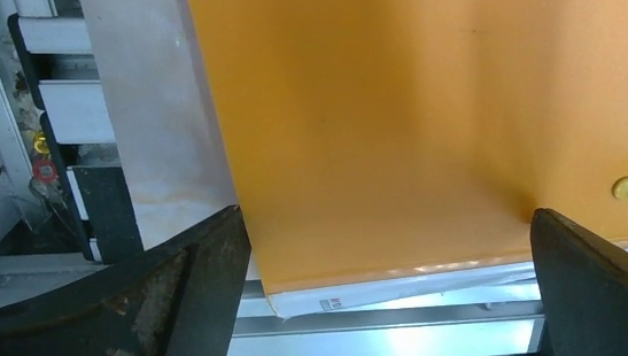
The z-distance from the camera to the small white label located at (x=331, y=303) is 163 millimeters.
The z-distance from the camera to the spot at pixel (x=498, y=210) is 142 millimeters.
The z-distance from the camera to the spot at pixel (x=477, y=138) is 131 millimeters.
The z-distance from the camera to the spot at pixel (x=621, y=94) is 123 millimeters.
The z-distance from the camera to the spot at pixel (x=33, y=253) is 217 millimeters.
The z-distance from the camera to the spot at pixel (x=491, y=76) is 123 millimeters.
